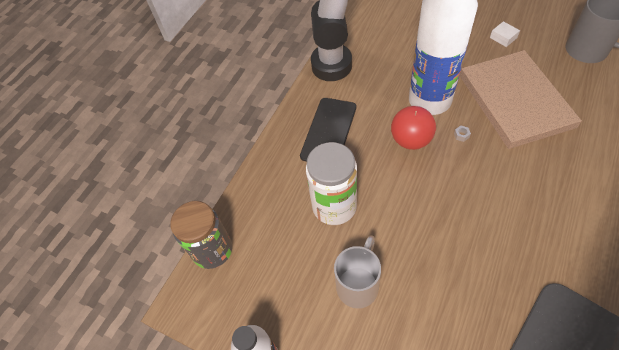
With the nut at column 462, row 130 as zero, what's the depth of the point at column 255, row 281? -11.6 centimetres
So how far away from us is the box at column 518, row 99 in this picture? 89.6 centimetres
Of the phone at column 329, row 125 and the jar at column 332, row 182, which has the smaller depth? the jar
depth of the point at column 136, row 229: 161.7 centimetres
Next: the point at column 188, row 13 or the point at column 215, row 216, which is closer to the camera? the point at column 215, row 216
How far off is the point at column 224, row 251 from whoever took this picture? 76.6 centimetres
